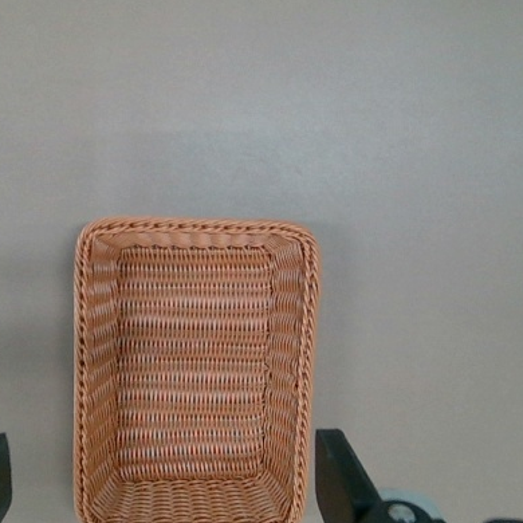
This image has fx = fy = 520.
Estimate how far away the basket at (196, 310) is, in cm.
53.5
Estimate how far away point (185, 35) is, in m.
0.55
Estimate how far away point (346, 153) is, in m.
0.57
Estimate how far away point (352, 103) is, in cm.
56.5
